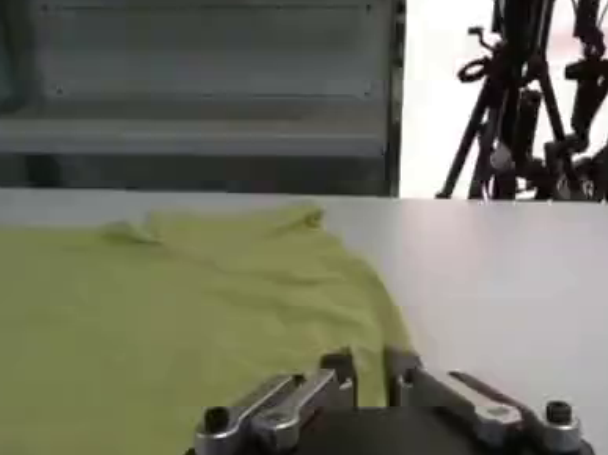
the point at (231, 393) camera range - 0.26 m
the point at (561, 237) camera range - 0.41 m
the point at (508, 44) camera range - 0.99 m
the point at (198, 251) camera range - 0.41 m
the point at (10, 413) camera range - 0.26 m
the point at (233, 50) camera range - 1.30 m
